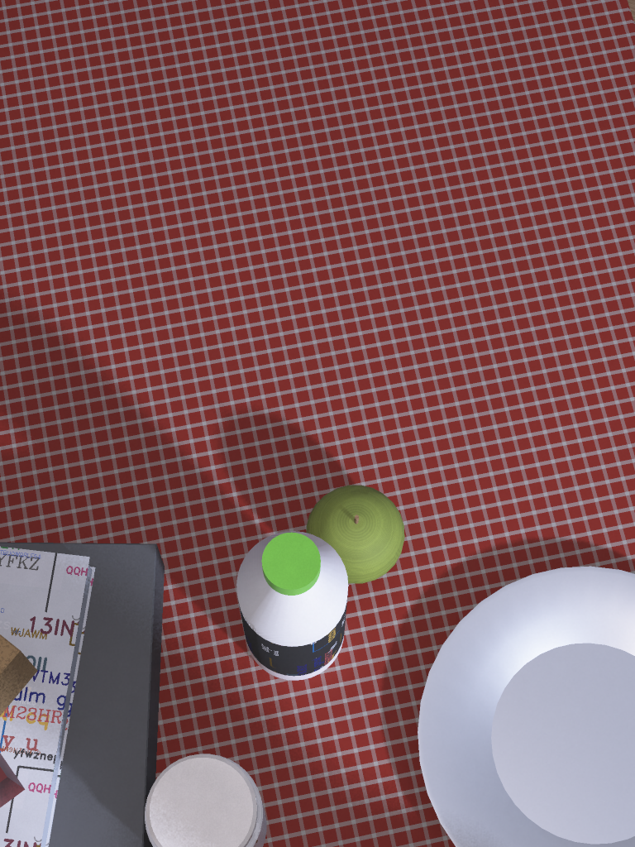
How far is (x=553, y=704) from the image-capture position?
961mm

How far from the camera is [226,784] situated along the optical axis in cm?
85.0

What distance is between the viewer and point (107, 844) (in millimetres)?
884

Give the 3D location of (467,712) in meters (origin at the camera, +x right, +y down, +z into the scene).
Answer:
(0.089, 0.171, 0.953)

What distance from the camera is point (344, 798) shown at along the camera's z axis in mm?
947

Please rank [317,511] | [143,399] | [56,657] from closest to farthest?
[56,657]
[317,511]
[143,399]

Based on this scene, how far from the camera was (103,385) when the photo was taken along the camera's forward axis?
3.386ft

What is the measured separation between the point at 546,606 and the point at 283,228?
305mm

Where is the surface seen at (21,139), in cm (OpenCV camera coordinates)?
(-20.1, -19.3, 109.1)

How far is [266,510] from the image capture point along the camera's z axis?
1.00 m

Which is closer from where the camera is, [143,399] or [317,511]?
[317,511]

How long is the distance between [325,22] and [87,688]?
0.50 meters

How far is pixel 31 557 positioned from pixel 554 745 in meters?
0.33

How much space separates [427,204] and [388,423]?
0.518ft

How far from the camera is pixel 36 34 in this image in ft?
3.67

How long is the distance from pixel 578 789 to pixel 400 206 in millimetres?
395

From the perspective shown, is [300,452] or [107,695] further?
[300,452]

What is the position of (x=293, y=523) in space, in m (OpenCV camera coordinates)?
(-0.015, 0.063, 1.002)

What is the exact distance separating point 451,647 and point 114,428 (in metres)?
0.25

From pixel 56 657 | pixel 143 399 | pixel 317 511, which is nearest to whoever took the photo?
pixel 56 657

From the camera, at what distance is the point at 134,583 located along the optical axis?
93.3 centimetres

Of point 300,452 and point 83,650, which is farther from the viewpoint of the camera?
point 300,452

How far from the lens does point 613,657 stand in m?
0.97
